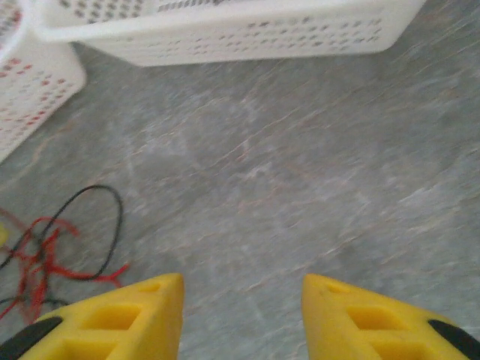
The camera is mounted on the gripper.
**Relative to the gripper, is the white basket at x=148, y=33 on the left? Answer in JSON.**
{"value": true}

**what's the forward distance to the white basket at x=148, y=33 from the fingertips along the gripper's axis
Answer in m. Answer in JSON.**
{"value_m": 0.173}

